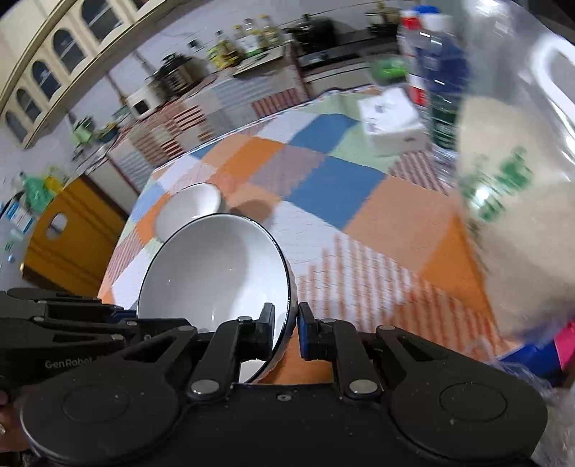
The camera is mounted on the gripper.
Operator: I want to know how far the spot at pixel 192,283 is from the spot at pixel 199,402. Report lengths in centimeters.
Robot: About 13.6 centimeters apart.
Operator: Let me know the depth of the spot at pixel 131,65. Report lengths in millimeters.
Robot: 1317 millimeters or so.
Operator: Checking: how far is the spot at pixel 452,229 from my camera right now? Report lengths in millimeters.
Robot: Around 272 millimeters.
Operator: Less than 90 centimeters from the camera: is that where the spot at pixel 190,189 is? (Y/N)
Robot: Y.
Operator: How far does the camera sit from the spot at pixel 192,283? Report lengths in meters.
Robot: 0.179 meters from the camera.
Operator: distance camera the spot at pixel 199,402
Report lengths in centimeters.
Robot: Approximately 5.1 centimeters.
